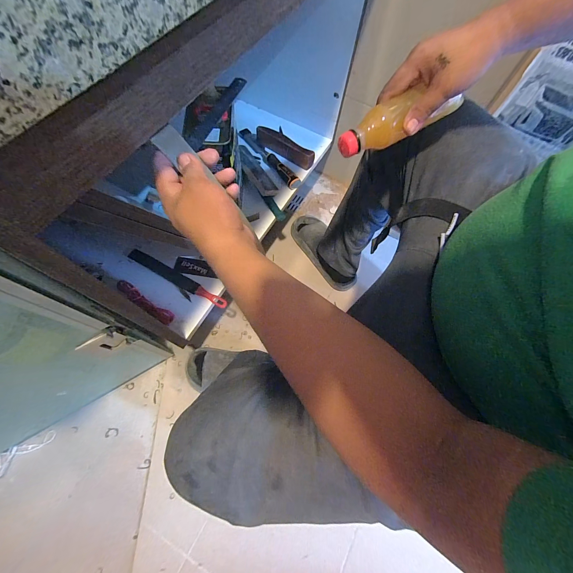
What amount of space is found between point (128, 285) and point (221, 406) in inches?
19.32

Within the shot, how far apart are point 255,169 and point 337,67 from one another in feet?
1.09

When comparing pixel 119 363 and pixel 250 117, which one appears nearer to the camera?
pixel 119 363

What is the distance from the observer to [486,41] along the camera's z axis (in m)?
0.28

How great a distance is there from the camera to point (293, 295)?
236 millimetres

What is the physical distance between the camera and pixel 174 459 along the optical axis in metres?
0.24

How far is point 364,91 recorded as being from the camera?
72.1 centimetres

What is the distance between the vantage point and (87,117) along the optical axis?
20.0 centimetres

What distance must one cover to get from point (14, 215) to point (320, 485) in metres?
0.32

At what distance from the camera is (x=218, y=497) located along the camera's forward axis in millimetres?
215

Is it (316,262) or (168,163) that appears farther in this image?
(316,262)

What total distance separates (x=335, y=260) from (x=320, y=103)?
46.4 cm

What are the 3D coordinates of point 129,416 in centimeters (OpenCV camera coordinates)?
(-40.6, 33.6, 68.3)

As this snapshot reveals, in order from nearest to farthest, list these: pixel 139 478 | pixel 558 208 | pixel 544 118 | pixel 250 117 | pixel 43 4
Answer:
pixel 43 4 < pixel 558 208 < pixel 544 118 < pixel 139 478 < pixel 250 117

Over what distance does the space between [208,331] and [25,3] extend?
694mm

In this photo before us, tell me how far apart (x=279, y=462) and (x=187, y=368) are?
1.746 ft

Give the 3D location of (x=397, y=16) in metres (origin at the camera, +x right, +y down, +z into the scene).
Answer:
(0.244, -0.592, 0.579)

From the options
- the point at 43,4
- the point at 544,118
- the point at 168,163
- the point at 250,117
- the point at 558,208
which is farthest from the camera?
the point at 250,117

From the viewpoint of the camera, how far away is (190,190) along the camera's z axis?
246mm

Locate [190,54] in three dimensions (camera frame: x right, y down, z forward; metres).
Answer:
(-0.093, -0.224, 0.256)

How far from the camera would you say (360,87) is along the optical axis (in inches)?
28.15

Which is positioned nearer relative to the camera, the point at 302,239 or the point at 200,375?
the point at 200,375

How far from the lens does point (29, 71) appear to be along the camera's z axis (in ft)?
0.46
